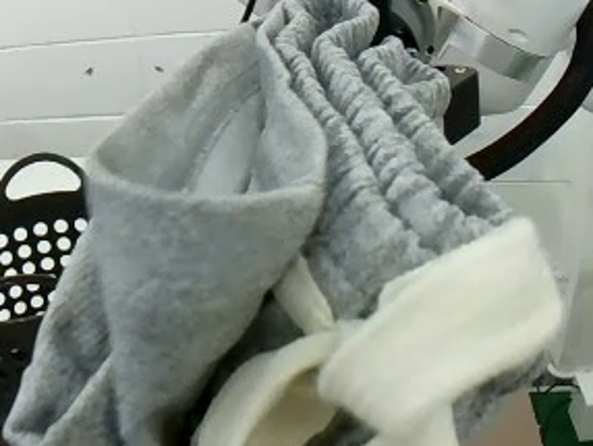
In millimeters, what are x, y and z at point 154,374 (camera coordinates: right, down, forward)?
(-20, 22, 105)

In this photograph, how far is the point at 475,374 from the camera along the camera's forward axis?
3.57 inches

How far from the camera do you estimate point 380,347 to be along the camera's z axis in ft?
0.293

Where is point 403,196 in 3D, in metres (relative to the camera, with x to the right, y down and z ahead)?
(0.016, -0.004, 0.112)

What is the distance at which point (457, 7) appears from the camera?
46.9 cm

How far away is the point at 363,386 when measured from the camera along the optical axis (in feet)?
0.289

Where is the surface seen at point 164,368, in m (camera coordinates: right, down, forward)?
(-0.019, 0.021, 0.105)

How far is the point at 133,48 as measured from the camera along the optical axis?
1.628 m

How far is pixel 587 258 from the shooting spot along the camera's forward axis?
182.0 cm

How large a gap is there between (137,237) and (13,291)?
2.271 ft

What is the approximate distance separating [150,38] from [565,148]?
988 millimetres

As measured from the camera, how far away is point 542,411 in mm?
1742

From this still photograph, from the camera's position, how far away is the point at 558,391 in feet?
5.907

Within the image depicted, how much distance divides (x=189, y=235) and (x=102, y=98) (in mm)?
1673

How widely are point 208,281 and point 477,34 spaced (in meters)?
0.412

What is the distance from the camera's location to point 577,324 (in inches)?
75.16
